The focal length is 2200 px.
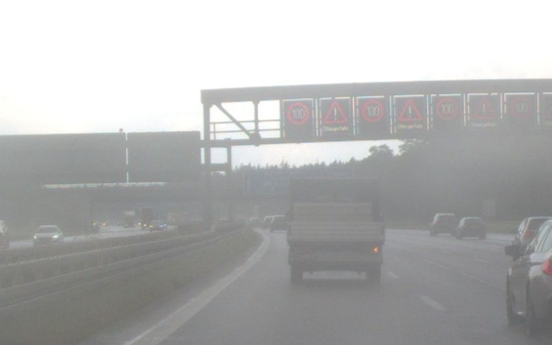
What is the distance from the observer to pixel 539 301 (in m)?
24.6

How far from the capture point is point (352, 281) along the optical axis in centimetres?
4536

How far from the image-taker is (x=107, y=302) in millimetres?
31669

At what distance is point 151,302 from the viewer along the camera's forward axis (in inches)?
1364

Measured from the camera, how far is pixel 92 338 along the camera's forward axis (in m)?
25.4

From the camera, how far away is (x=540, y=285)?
2455 cm

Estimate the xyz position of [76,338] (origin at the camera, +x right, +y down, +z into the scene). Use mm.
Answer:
(-2216, 1831, 24482)

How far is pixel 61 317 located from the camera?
92.9 feet

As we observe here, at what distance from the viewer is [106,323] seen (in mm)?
27614

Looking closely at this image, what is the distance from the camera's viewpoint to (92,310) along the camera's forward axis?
29.3 metres
